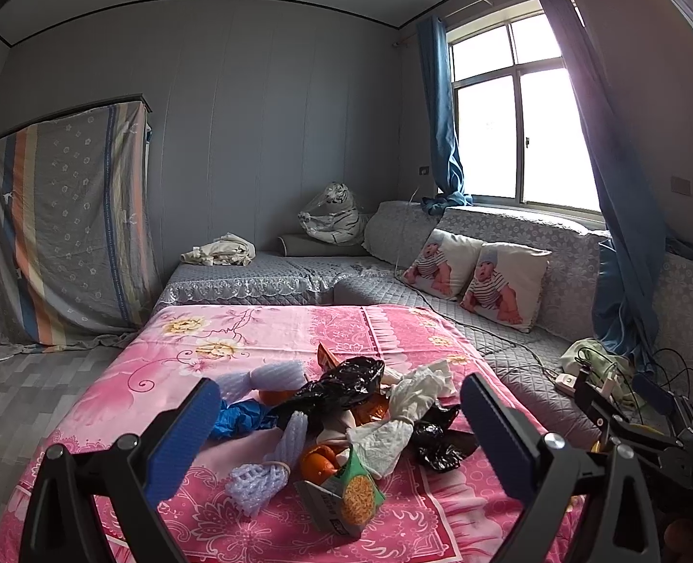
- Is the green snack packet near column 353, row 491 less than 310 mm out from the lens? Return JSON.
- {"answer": true}
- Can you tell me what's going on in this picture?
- Robot grippers reach toward a pile of crumpled bags, wrappers and packaging on a table with a pink flowered cover, in a room with a grey sofa and a bright window.
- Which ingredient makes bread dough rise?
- Yeast
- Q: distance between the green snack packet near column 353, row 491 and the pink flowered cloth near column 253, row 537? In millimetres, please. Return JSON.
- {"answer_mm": 104}
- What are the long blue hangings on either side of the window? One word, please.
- Curtains
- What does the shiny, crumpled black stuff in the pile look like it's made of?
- It looks like thin plastic.
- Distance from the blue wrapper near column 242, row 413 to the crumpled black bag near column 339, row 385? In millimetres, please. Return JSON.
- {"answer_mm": 130}
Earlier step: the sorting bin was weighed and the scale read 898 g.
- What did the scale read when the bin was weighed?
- 898 g
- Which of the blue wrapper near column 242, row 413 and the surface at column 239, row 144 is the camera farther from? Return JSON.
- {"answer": "surface at column 239, row 144"}
